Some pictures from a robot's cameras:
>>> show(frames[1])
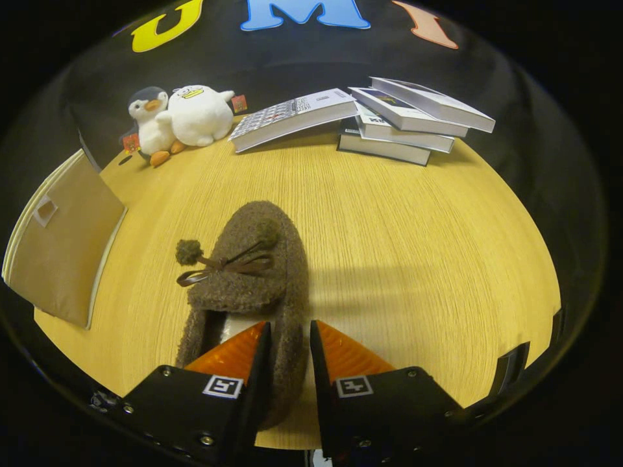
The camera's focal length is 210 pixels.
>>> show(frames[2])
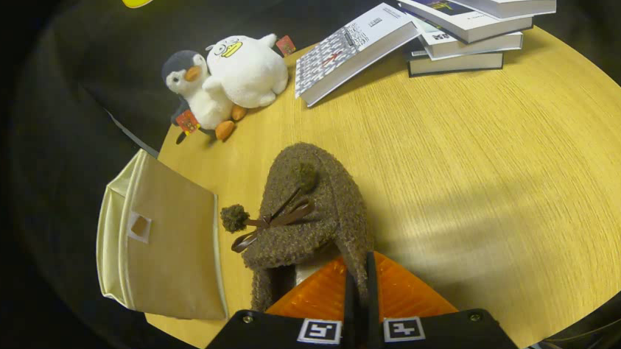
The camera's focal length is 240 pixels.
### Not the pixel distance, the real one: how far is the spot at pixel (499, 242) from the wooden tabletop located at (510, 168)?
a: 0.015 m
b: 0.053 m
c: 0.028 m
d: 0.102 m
d: 0.102 m

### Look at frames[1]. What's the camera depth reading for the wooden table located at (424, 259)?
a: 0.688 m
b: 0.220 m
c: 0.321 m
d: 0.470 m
b: 0.220 m

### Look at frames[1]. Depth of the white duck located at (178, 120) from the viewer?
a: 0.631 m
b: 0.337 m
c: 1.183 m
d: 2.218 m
b: 0.337 m

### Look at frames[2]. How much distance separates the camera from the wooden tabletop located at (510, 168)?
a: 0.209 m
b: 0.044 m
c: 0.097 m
a: 0.209 m

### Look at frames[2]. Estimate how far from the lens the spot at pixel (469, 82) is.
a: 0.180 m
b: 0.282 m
b: 0.282 m

